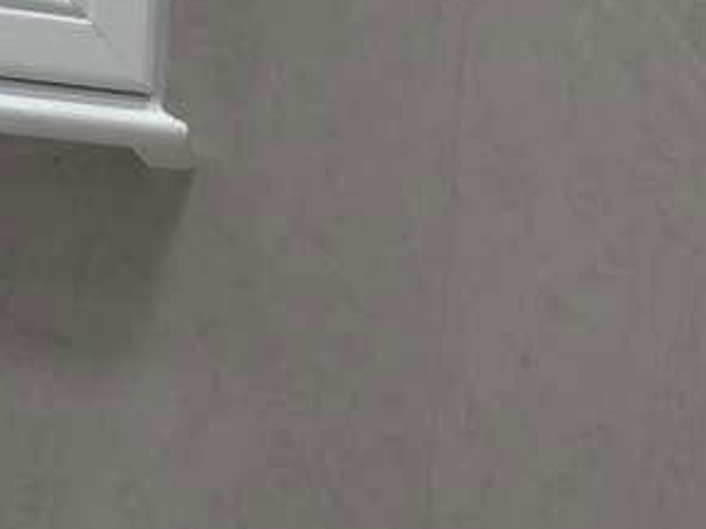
Estimate how far the spot at pixel column 78, row 401 lies from the spot at pixel column 433, row 105 in the physical scene.
A) 0.285 m
B) 0.494 m
C) 0.165 m
D) 0.095 m
A

Estimate how far the spot at pixel column 171, row 57 lies from the spot at pixel column 384, row 115 in the physical scene.
A) 0.226 m
B) 0.077 m
C) 0.131 m
D) 0.045 m
C

Estimate how far the spot at pixel column 219, row 360 lies from the spot at pixel column 668, row 306 in the physical scene.
A) 0.149 m
B) 0.607 m
C) 0.301 m
D) 1.225 m
C

Can you tell how far the spot at pixel column 384, row 115 is from the camera?
A) 0.609 m
B) 0.364 m
A

The spot at pixel column 433, row 105 — depth?
A) 0.202 m
B) 0.352 m
C) 0.613 m
D) 0.116 m
C

Tell me how far into the scene the spot at pixel column 103, row 527 sits, measured from the camera.
A) 0.415 m
B) 0.586 m
C) 1.169 m
D) 0.828 m
B

Please tell me the depth of the spot at pixel column 668, row 306 as seen from the camera.
A) 1.752 m
B) 2.929 m
C) 0.627 m
D) 1.048 m
C

